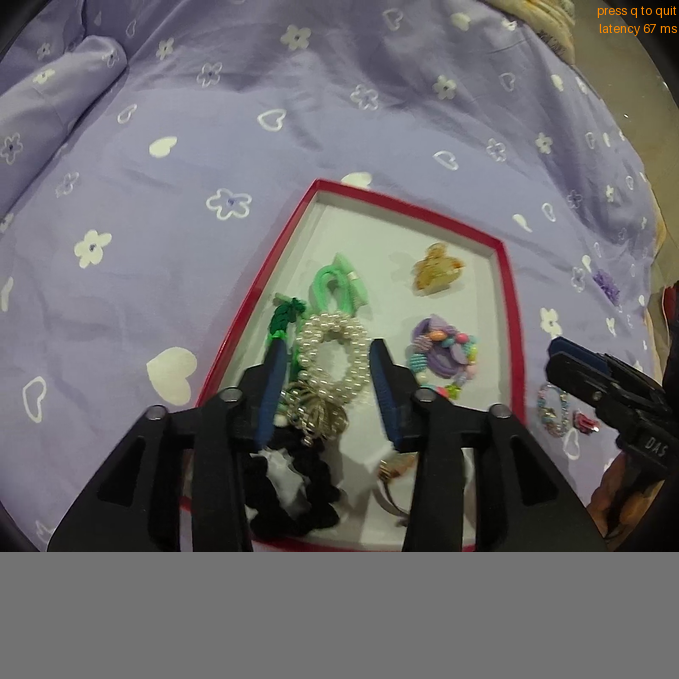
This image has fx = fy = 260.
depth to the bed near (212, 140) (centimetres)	26
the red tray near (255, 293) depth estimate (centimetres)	17
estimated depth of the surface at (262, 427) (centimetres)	7
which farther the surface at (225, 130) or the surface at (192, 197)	surface at (225, 130)
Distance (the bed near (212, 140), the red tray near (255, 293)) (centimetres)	21
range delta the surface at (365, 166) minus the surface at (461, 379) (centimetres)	12
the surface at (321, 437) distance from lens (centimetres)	13
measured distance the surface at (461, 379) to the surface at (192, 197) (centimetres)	28
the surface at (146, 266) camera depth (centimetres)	17
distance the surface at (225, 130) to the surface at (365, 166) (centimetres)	18
